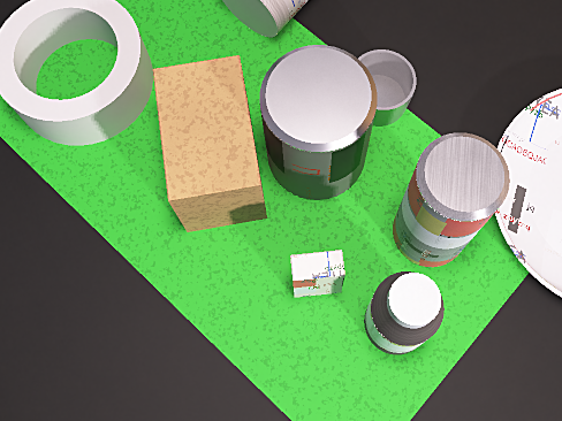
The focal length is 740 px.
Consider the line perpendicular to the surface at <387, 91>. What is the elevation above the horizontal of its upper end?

90°

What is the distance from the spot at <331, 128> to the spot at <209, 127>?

85 mm

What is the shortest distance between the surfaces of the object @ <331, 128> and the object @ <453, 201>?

38 mm

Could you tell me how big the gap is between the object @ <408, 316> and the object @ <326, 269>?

21 mm

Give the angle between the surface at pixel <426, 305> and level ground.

0°

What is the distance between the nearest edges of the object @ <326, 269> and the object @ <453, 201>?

45 mm

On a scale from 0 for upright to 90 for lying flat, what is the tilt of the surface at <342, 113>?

90°

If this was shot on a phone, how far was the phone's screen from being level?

16°

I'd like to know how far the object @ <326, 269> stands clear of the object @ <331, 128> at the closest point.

52 mm

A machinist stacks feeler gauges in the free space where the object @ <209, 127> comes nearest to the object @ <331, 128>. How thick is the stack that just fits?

7 mm

